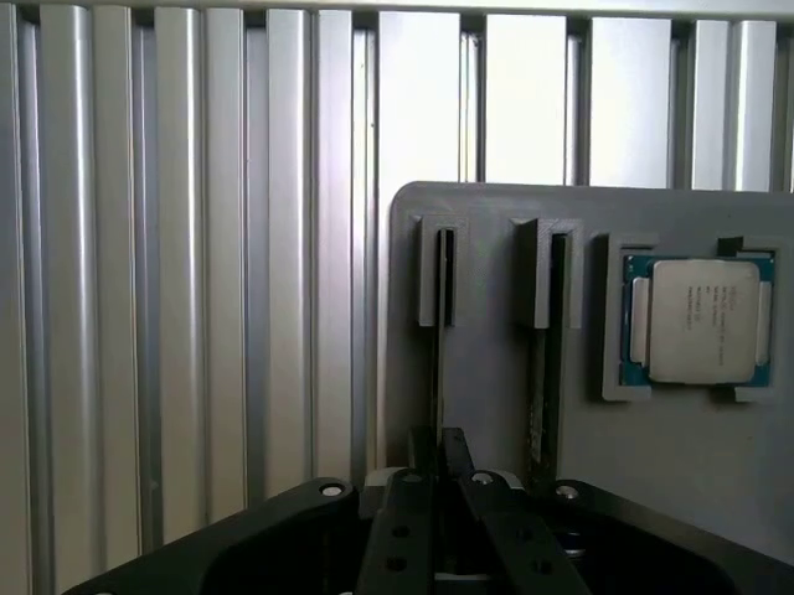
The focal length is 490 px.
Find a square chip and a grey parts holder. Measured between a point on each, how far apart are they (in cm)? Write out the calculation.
Square chip: at (696, 312), depth ≈ 16.1 cm
Grey parts holder: at (541, 405), depth ≈ 16.2 cm
Gap across the image ≈ 6.0 cm
Depth gap = 16.2 − 16.1 = 0.1 cm
Distance = √(gap across the image² + depth gap²) = √(6.0² + 0.1²) = 6.0 cm
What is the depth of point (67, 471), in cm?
17.9
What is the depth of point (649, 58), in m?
0.183
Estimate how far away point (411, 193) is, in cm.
17.3
